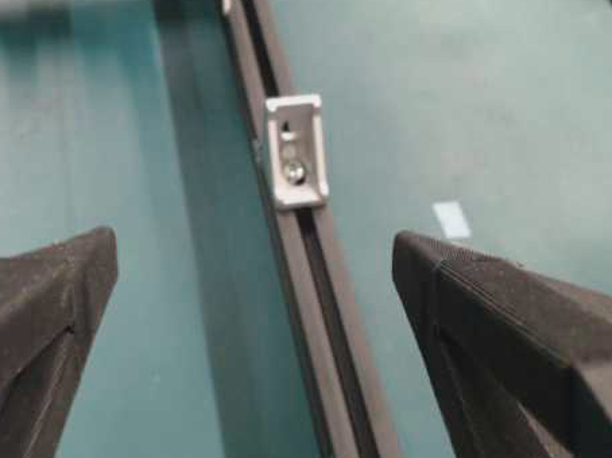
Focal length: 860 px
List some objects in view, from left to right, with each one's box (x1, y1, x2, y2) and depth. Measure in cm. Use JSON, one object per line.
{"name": "silver metal corner bracket", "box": [264, 94, 329, 210], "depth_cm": 30.4}
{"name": "white paper piece", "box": [433, 201, 472, 240], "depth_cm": 34.6}

